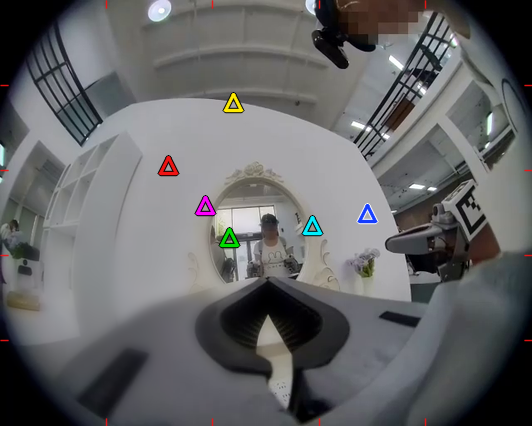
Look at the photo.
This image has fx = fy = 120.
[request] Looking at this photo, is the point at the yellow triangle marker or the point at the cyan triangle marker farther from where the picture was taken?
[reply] point at the yellow triangle marker
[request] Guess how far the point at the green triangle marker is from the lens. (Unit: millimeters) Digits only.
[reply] 568
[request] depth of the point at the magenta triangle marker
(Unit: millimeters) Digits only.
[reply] 563
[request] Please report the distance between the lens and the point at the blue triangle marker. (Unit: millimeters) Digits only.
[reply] 691
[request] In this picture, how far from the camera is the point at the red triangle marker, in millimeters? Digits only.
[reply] 662
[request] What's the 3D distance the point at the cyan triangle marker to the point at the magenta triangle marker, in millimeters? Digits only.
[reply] 520
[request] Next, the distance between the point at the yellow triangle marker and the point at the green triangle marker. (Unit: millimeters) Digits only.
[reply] 1429
